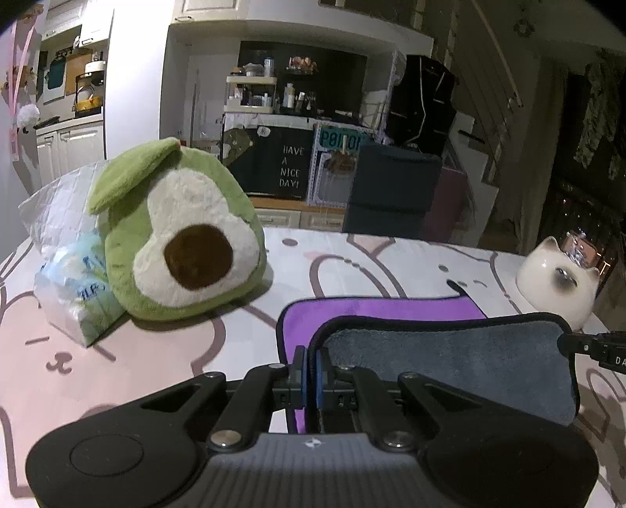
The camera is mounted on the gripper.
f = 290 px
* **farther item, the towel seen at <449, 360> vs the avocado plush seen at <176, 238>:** avocado plush
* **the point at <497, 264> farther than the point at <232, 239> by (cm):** 24.1
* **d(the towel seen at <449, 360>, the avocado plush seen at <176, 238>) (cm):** 26.0
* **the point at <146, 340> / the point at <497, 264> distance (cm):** 62.2
